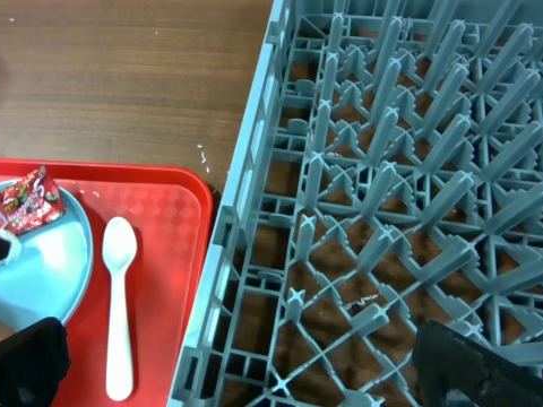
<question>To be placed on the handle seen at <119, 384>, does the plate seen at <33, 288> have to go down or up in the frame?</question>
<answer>down</answer>
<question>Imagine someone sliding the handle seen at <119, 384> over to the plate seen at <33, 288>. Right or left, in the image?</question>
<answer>left</answer>
